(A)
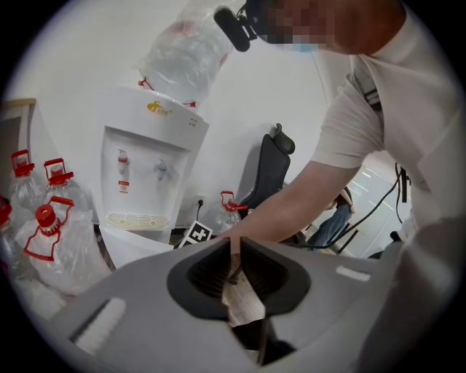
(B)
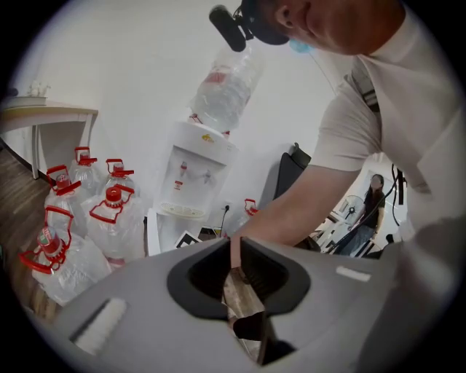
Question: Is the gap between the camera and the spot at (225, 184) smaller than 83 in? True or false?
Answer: true

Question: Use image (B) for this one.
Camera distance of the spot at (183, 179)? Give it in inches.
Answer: 19.1 in

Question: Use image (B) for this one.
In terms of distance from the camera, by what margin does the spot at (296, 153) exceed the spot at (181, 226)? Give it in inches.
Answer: 12.3 in

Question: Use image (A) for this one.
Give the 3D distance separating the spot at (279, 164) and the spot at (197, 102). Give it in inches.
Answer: 31.0 in

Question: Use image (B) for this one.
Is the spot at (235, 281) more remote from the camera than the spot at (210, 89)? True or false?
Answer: true

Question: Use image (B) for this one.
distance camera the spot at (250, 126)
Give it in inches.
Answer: 29.6 in

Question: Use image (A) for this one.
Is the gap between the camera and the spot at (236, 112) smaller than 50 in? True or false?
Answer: true

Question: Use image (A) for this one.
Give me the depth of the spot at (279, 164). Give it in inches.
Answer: 35.8 in

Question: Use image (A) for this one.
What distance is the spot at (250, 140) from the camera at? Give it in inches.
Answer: 30.3 in

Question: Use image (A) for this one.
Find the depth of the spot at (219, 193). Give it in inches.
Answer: 33.4 in

